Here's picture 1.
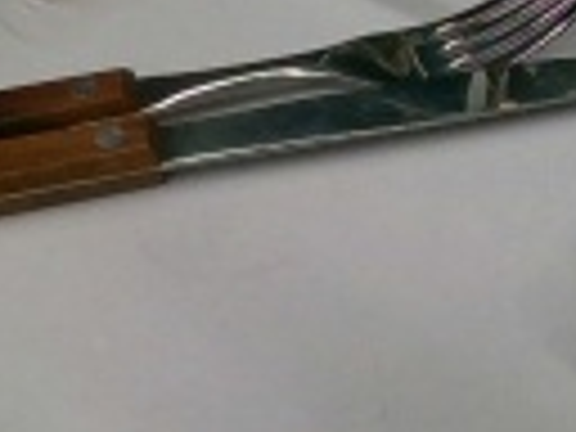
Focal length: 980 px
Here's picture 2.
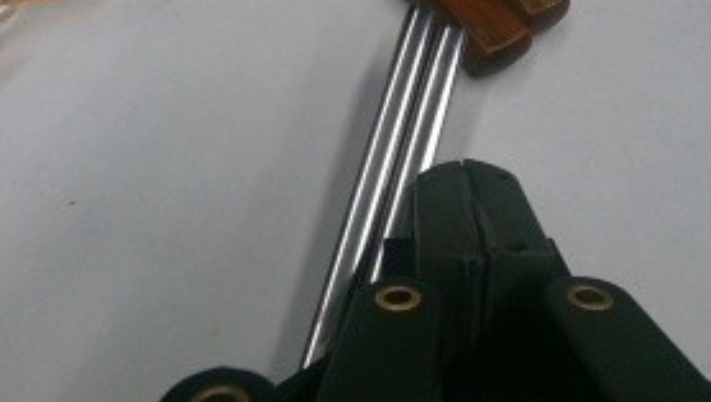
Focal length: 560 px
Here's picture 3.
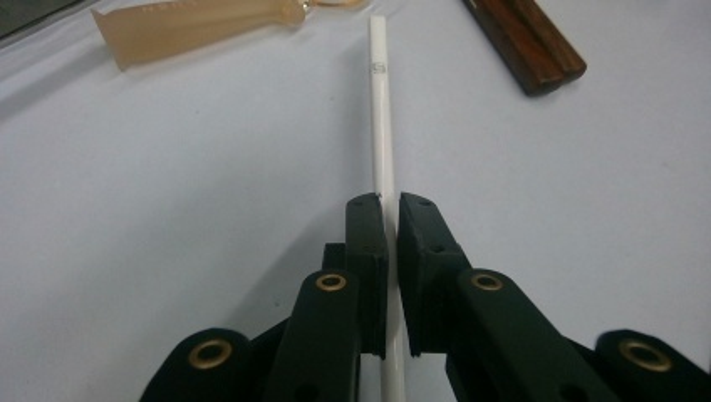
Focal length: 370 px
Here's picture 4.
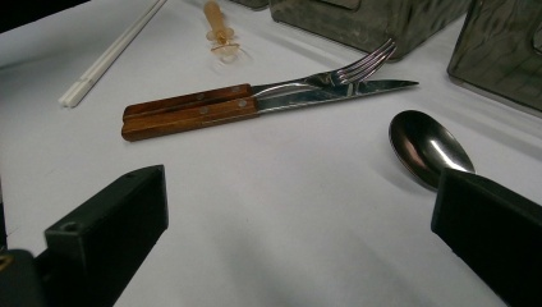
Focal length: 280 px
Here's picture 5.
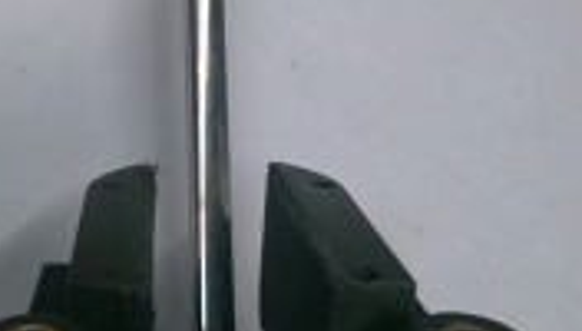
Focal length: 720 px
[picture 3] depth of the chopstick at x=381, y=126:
130 millimetres.
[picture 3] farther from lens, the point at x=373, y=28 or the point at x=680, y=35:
The point at x=680, y=35.
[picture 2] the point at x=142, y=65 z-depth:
135 millimetres.
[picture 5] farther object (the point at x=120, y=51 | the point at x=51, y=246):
The point at x=120, y=51.
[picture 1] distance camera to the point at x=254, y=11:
238 millimetres.
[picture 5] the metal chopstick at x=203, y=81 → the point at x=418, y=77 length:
49 millimetres.
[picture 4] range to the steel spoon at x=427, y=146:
134 millimetres.
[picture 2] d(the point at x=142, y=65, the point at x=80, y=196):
34 millimetres.
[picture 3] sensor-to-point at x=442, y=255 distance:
73 millimetres.
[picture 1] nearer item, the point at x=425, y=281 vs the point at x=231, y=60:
The point at x=425, y=281.
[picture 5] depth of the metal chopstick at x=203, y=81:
133 millimetres.
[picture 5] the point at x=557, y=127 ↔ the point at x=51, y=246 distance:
107 millimetres.
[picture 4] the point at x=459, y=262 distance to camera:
112 millimetres.
